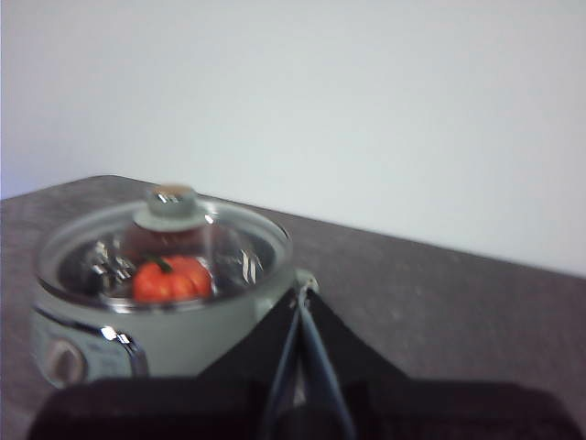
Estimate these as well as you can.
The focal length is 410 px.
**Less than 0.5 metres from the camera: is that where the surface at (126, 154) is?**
No.

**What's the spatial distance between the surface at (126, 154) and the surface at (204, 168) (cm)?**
21.5 centimetres.

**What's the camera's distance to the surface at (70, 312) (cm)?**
32.0 centimetres.

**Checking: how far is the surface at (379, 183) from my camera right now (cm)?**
81.4 centimetres.

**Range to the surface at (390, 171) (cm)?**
79.7 centimetres.

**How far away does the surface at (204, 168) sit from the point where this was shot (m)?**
0.959 metres.

